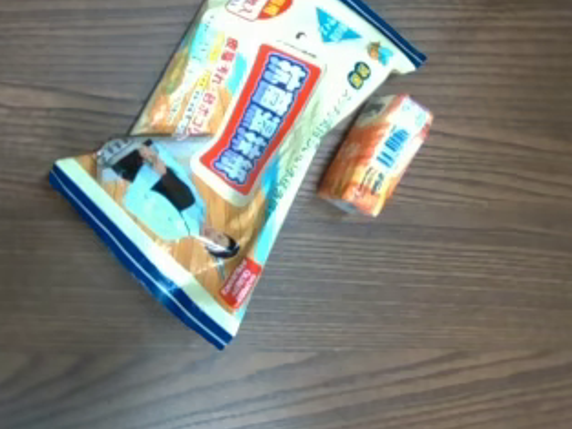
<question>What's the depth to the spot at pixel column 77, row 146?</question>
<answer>around 36.1 centimetres</answer>
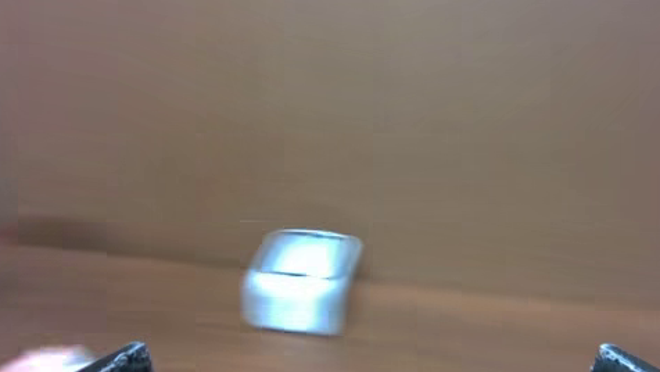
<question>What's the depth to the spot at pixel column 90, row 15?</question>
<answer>around 75.8 centimetres</answer>
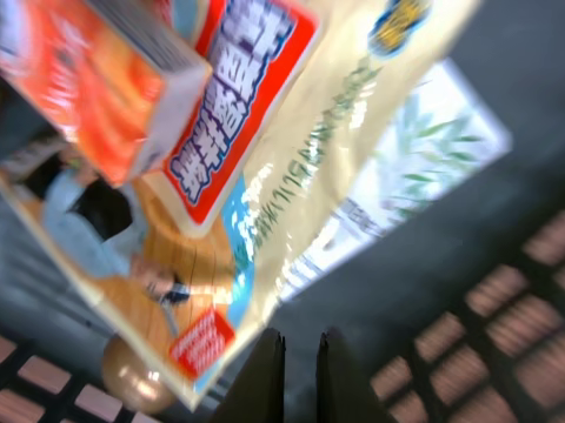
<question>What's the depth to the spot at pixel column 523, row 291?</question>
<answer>around 16.9 centimetres</answer>
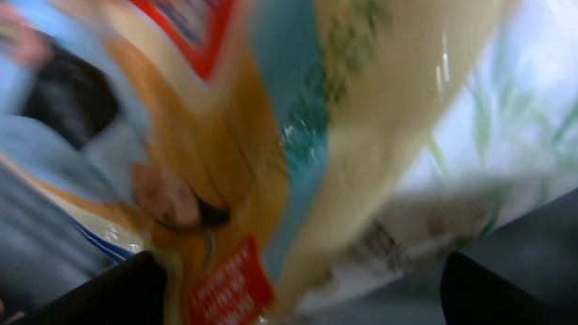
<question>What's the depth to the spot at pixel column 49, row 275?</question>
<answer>around 15.0 centimetres</answer>
